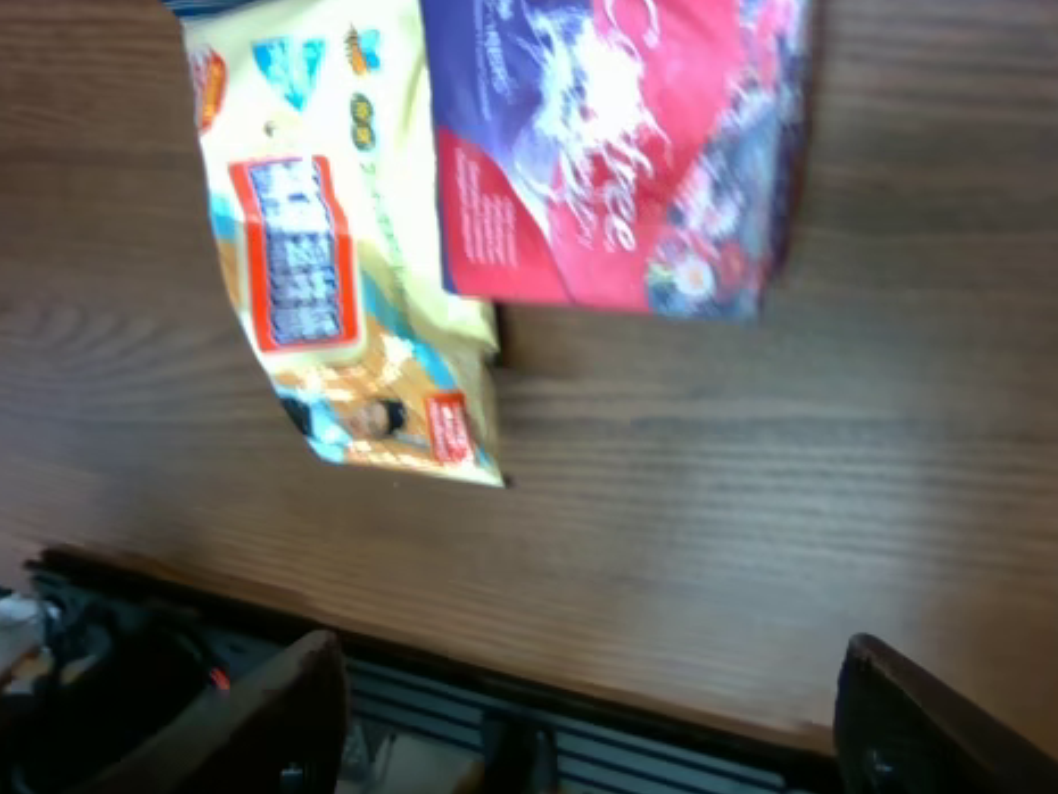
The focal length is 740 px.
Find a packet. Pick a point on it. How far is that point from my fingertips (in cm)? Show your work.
Where the fingertips would meet: pixel (585, 675), depth ≈ 9.5 cm
Packet: pixel (622, 101), depth ≈ 22.4 cm
Ahead = object depth - fingertip depth = 22.4 - 9.5 = 12.9 cm
Right of the fingertips ≈ 1.1 cm
Down from the fingertips ≈ -12.7 cm
Straight-line distance = sqrt(ahead^2 + right^2 + down^2) = sqrt(12.9^2 + 1.1^2 + (-12.7)^2) = 18.1 cm
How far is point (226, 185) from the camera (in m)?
0.297
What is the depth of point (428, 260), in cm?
30.5
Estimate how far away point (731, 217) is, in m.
0.228
